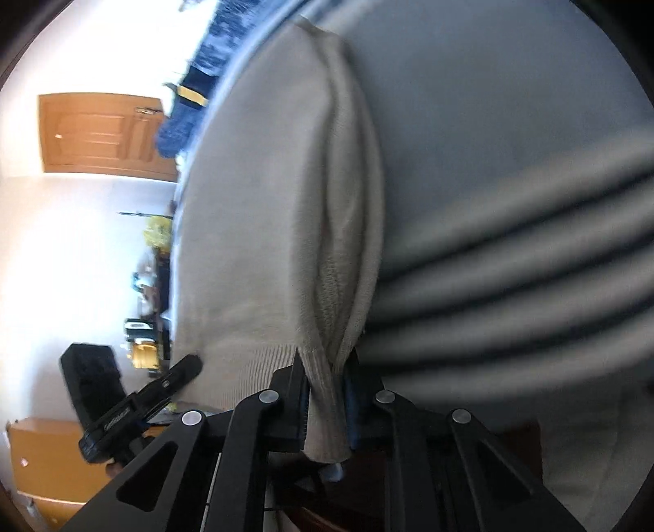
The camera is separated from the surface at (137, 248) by 179.0 centimeters.
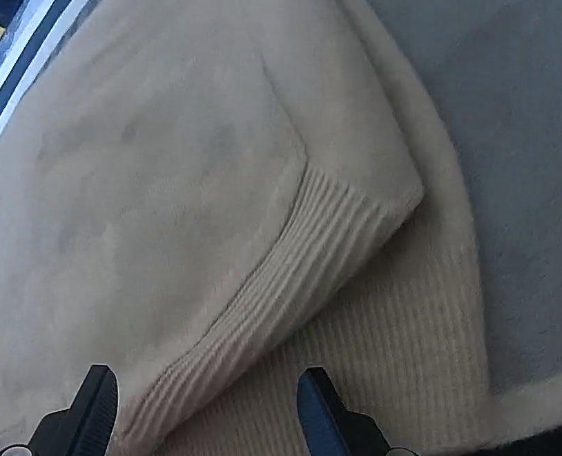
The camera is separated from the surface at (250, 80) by 15.5 centimeters.
